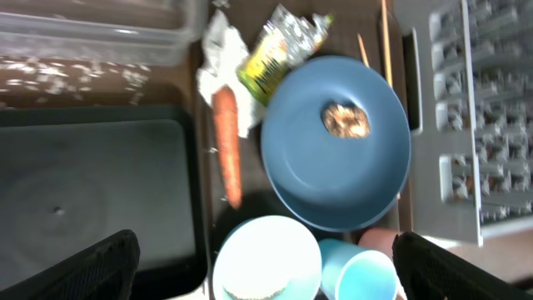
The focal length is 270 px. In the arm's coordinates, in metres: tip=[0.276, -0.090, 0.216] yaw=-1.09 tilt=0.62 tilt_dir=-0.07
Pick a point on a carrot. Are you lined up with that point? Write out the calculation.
Carrot: pixel (225, 102)
Going straight down, the gripper lands at: (198, 192)
Gap right in the picture ≈ 0.024 m
Gap up in the picture ≈ 0.096 m
Picture right, in the arm's axes = (cos(yaw), sin(yaw)) = (cos(-1.09), sin(-1.09)) = (0.462, -0.887)
Picture up, in the arm's axes = (-sin(yaw), cos(yaw)) = (0.887, 0.462)
Move = gap right × picture right + gap up × picture up = 0.024 × (0.462, -0.887) + 0.096 × (0.887, 0.462) = (0.096, 0.023) m
Target = tip + move = (0.276, -0.090) + (0.096, 0.023) = (0.372, -0.067) m
Length of the move = √(0.096² + 0.023²) = 0.099 m
Lined up (within 0.02 m)? 0.099 ≥ 0.02, so no
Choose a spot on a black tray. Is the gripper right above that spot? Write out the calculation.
Black tray: pixel (98, 162)
Going straight down, the gripper lands at: (198, 192)
Gap right in the picture ≈ -0.097 m
Gap up in the picture ≈ 0.030 m
Picture right, in the arm's axes = (cos(yaw), sin(yaw)) = (cos(-1.09), sin(-1.09)) = (0.462, -0.887)
Picture up, in the arm's axes = (-sin(yaw), cos(yaw)) = (0.887, 0.462)
Move = gap right × picture right + gap up × picture up = -0.097 × (0.462, -0.887) + 0.030 × (0.887, 0.462) = (-0.018, 0.100) m
Target = tip + move = (0.276, -0.090) + (-0.018, 0.100) = (0.258, 0.010) m
Length of the move = √((-0.018)² + 0.100²) = 0.102 m
Lined up (within 0.02 m)? 0.102 ≥ 0.02, so no
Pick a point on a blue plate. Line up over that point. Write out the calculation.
Blue plate: pixel (337, 176)
Going straight down, the gripper lands at: (198, 192)
Gap right in the picture ≈ 0.184 m
Gap up in the picture ≈ 0.017 m
Picture right, in the arm's axes = (cos(yaw), sin(yaw)) = (cos(-1.09), sin(-1.09)) = (0.462, -0.887)
Picture up, in the arm's axes = (-sin(yaw), cos(yaw)) = (0.887, 0.462)
Move = gap right × picture right + gap up × picture up = 0.184 × (0.462, -0.887) + 0.017 × (0.887, 0.462) = (0.100, -0.155) m
Target = tip + move = (0.276, -0.090) + (0.100, -0.155) = (0.376, -0.245) m
Length of the move = √(0.100² + (-0.155)²) = 0.184 m
Lined up before the move (within 0.02 m)? 0.184 ≥ 0.02, so no
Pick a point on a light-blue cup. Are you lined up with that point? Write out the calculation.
Light-blue cup: pixel (358, 267)
Going straight down, the gripper lands at: (198, 192)
Gap right in the picture ≈ 0.182 m
Gap up in the picture ≈ -0.089 m
Picture right, in the arm's axes = (cos(yaw), sin(yaw)) = (cos(-1.09), sin(-1.09)) = (0.462, -0.887)
Picture up, in the arm's axes = (-sin(yaw), cos(yaw)) = (0.887, 0.462)
Move = gap right × picture right + gap up × picture up = 0.182 × (0.462, -0.887) + (-0.089) × (0.887, 0.462) = (0.005, -0.203) m
Target = tip + move = (0.276, -0.090) + (0.005, -0.203) = (0.281, -0.293) m
Length of the move = √(0.005² + (-0.203)²) = 0.203 m
Lined up (within 0.02 m)? 0.203 ≥ 0.02, so no
